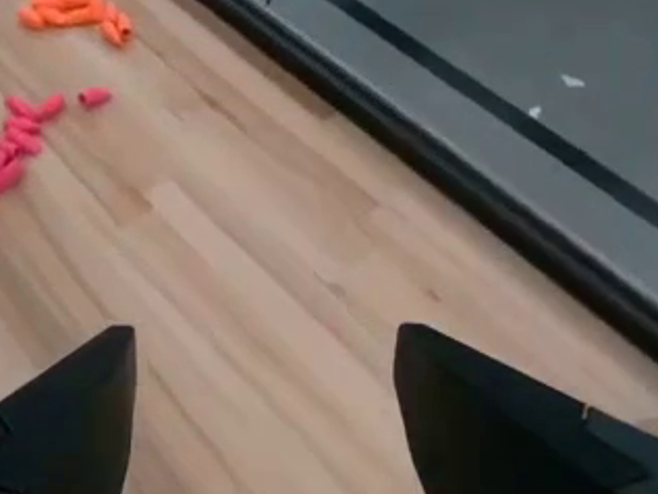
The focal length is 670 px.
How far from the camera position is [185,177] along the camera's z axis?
440mm

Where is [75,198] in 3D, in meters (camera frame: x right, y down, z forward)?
(-0.165, -0.032, 0.416)

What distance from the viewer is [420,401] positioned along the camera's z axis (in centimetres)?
10.0

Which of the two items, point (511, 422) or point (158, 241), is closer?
point (511, 422)

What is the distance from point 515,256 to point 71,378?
15.68 inches

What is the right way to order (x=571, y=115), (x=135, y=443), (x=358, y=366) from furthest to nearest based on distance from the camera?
1. (x=571, y=115)
2. (x=358, y=366)
3. (x=135, y=443)

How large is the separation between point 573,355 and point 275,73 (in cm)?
28.2

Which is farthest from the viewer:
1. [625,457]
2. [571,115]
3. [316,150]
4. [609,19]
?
[609,19]

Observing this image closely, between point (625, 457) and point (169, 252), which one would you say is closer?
point (625, 457)

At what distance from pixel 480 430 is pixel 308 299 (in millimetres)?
321

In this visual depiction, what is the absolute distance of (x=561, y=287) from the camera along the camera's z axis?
1.446 ft

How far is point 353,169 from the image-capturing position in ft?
1.539

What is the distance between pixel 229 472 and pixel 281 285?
0.115 m

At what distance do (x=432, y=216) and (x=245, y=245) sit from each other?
4.94 inches

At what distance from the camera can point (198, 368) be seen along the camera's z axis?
0.367m

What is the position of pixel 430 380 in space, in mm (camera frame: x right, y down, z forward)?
(13, 18, 97)

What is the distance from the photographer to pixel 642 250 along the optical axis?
1.613m

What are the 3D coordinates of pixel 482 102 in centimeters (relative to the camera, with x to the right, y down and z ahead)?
(38.5, -37.3, 181.9)

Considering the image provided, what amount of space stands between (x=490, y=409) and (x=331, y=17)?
6.477ft

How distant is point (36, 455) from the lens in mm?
60

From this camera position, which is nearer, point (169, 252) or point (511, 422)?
point (511, 422)

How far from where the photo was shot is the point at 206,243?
0.414 m

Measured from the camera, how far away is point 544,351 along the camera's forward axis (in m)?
0.413
